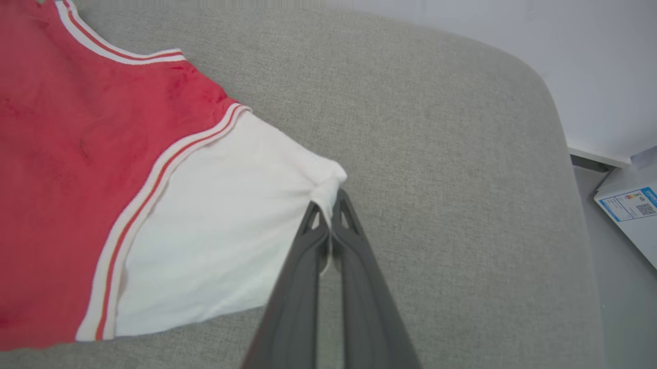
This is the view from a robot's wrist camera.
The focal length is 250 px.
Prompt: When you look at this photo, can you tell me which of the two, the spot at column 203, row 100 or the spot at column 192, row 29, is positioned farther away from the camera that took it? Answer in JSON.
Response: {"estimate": "spot at column 192, row 29"}

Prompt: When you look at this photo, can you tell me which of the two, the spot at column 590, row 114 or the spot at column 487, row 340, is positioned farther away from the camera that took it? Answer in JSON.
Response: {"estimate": "spot at column 590, row 114"}

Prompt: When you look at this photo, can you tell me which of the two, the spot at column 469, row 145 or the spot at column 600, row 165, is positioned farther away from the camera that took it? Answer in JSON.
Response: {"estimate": "spot at column 600, row 165"}

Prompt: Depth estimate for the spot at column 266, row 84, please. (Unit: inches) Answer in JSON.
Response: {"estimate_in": 8.4}

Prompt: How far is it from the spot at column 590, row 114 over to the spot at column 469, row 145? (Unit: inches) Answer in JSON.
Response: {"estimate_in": 21.1}

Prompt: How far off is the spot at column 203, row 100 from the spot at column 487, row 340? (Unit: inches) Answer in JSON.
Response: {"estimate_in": 10.4}

